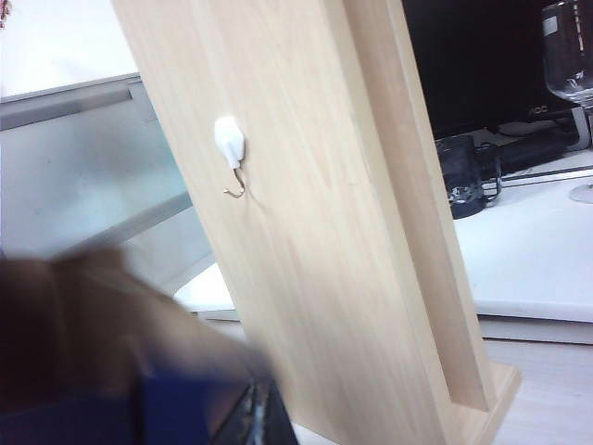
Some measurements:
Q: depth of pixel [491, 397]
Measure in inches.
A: 12.9 in
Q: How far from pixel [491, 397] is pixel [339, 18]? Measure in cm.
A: 29.3 cm
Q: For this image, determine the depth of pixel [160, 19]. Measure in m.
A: 0.293 m
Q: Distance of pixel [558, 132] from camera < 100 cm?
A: Yes
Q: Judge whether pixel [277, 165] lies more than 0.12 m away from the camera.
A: Yes
